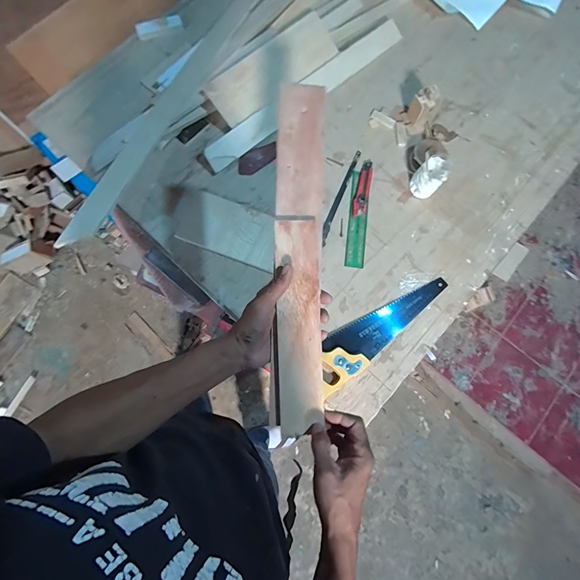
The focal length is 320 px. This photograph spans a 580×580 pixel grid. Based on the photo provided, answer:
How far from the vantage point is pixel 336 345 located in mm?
719

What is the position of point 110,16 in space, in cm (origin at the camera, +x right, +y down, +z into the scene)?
(-63.6, -96.9, 113.5)

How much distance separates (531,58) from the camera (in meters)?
0.932

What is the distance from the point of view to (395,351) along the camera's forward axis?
2.411 ft

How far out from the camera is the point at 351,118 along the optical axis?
33.40 inches

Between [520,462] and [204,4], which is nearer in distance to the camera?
[204,4]

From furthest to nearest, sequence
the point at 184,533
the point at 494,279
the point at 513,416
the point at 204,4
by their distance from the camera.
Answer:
the point at 494,279, the point at 513,416, the point at 204,4, the point at 184,533

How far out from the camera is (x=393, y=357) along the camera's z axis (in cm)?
73.2

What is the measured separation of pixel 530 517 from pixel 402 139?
5.037ft

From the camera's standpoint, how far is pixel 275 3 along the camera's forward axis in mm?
873

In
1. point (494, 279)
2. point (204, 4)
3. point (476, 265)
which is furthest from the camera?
point (494, 279)

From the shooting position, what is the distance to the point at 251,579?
26.3 cm

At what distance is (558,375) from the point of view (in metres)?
1.330

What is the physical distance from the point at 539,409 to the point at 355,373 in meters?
1.080

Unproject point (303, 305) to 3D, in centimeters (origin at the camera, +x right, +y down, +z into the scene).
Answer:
(1.7, 2.1, 42.0)

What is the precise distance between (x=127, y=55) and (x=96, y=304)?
1.029m

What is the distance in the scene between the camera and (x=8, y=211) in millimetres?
1370

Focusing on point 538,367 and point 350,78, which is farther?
point 538,367

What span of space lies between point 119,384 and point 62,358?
1338mm

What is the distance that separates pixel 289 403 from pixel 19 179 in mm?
1539

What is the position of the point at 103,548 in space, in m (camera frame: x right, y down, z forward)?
(-0.112, 0.155, 0.192)

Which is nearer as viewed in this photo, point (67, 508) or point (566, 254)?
point (67, 508)

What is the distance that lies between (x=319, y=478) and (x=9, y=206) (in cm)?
169.5
